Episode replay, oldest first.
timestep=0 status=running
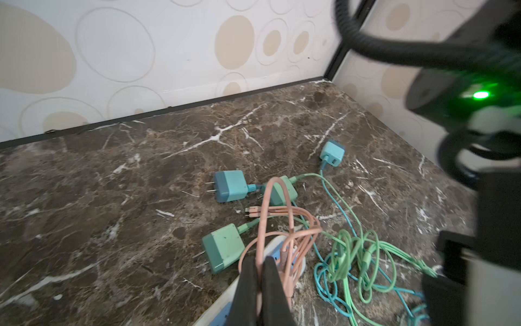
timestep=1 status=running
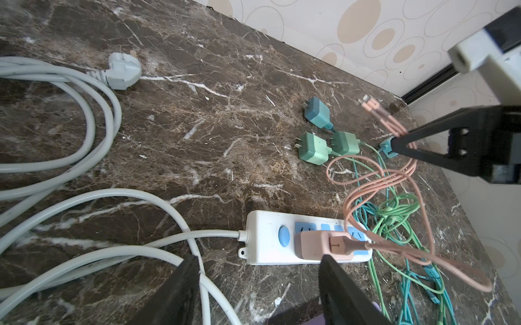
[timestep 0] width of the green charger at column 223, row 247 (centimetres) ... 4.5
